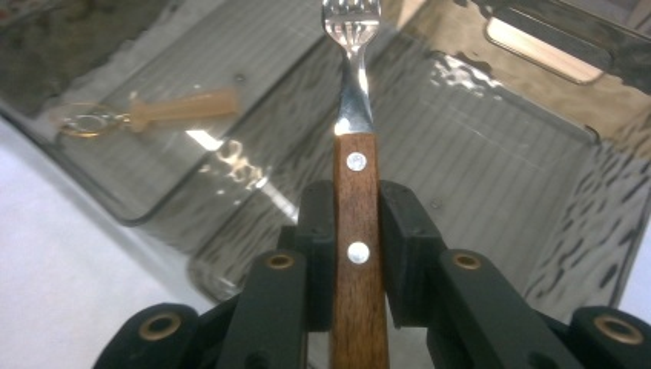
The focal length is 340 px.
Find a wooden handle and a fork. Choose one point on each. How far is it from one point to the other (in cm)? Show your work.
Wooden handle: pixel (214, 103), depth ≈ 24.9 cm
Fork: pixel (350, 16), depth ≈ 10.7 cm
Offset across the image ≈ 9.1 cm
Depth offset = 24.9 - 10.7 = 14.2 cm
Distance = √(offset across the image² + depth offset²) = √(9.1² + 14.2²) = 16.9 cm
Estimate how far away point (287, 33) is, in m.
0.295
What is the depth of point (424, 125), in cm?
25.8
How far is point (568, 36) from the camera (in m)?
0.232
